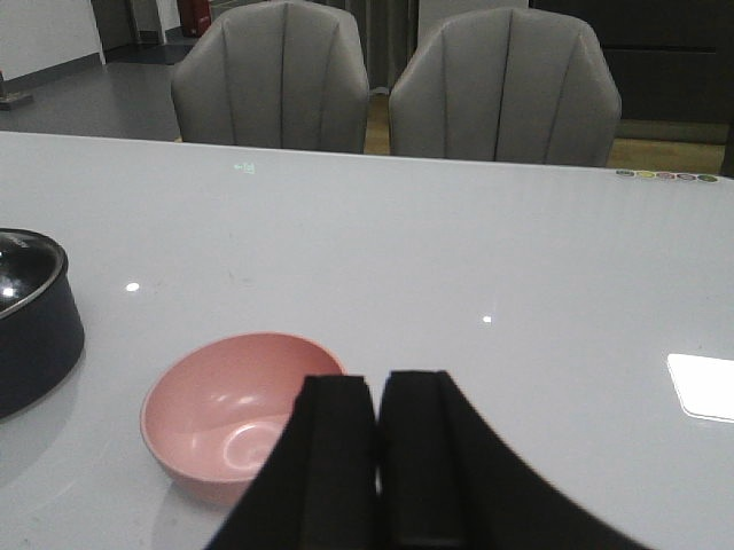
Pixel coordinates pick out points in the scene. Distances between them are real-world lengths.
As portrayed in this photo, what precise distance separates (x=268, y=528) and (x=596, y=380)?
0.449 m

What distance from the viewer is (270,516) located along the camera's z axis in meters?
0.074

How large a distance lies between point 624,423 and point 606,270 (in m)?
0.224

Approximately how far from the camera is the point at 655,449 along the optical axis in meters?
0.407

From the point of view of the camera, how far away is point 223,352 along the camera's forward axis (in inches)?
16.54

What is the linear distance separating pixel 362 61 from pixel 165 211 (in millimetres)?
680

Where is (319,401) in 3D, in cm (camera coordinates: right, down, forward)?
(-0.8, 2.5, 10.2)

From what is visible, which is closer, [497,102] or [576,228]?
[576,228]

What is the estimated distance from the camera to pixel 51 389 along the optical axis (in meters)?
0.449

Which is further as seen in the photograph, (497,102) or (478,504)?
(497,102)

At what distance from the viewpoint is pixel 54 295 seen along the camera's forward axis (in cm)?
43.3

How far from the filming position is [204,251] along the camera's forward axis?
648 mm

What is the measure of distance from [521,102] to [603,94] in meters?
0.174

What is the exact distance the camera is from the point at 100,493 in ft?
1.235

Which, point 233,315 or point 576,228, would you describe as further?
point 576,228

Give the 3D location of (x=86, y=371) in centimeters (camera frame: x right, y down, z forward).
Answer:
(-23.1, 9.2, 47.5)

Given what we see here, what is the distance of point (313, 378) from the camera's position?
0.111 metres

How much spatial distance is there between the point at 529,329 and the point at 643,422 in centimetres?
12.6

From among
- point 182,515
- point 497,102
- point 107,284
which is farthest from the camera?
point 497,102

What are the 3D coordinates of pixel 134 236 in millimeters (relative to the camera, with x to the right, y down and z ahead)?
(-274, -30, 681)

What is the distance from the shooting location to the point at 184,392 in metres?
0.401

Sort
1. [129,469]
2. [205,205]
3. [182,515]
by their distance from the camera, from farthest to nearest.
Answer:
[205,205]
[129,469]
[182,515]

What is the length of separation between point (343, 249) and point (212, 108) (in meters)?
0.835
